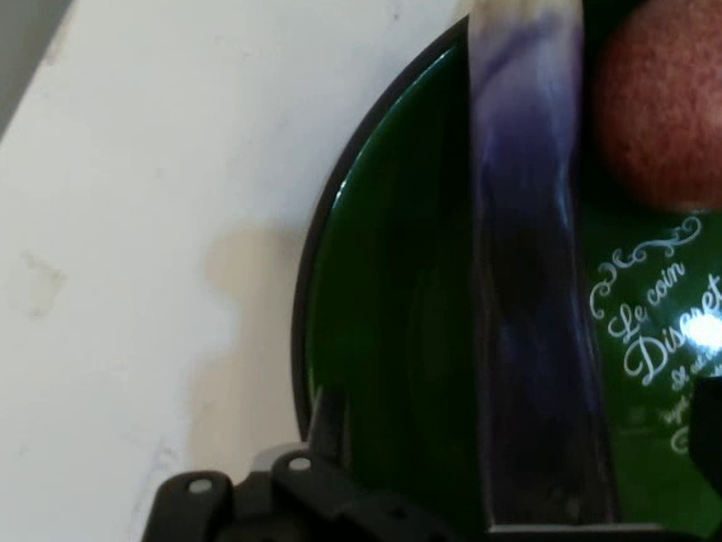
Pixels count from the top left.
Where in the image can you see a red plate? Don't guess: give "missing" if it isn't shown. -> missing
